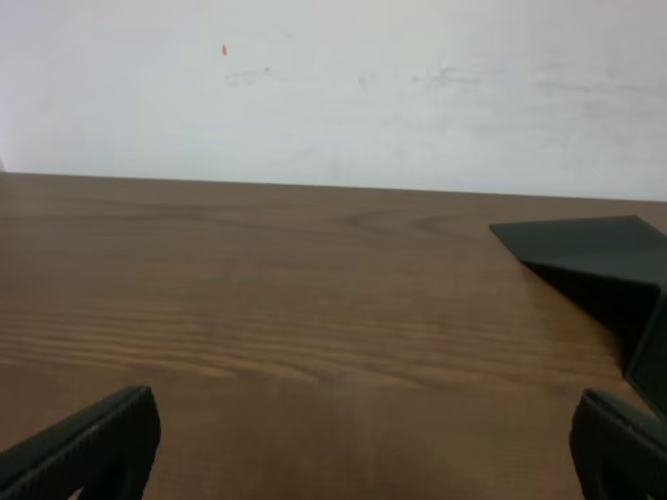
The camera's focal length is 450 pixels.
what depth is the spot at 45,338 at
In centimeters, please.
35.6 centimeters

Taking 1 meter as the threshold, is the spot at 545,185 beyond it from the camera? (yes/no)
no

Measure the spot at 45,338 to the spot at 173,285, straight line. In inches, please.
4.0 inches

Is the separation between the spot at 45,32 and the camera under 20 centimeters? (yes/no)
no

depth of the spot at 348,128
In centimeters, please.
57.8 centimeters

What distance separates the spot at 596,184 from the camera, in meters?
0.573 meters

